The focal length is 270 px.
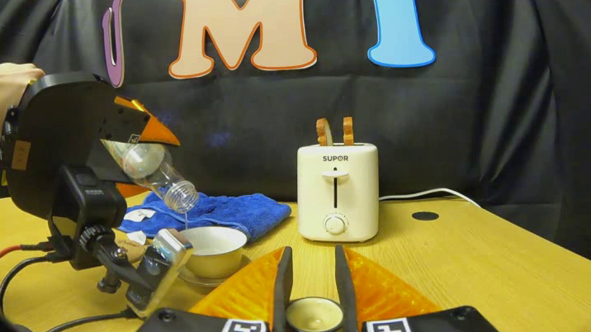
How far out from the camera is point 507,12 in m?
0.416

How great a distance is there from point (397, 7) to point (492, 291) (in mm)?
683

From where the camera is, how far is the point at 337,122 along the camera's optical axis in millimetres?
597

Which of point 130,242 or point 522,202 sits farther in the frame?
point 522,202

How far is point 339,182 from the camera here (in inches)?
14.94

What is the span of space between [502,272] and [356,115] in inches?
18.76

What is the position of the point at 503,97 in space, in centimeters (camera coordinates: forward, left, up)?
(47.8, -51.6, 17.8)

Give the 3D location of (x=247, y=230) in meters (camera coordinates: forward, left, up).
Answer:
(0.404, 0.078, -0.118)

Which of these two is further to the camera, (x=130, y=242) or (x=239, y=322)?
(x=130, y=242)

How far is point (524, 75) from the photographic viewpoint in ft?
1.424

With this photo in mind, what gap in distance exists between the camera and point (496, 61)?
18.42 inches

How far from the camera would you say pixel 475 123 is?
52.1 cm

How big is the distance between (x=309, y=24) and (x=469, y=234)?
61.3 cm

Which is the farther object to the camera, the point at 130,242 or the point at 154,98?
the point at 154,98

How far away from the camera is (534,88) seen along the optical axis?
0.433 meters

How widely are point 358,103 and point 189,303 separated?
0.548 metres

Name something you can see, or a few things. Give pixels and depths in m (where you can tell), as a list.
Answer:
- cream toaster (336,191): 0.382 m
- bottle (158,170)
- small round teacup lid (314,316): 0.101 m
- cup (213,249): 0.288 m
- wooden worktop (490,268): 0.245 m
- blue towel (216,212): 0.472 m

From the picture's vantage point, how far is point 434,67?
1.692ft
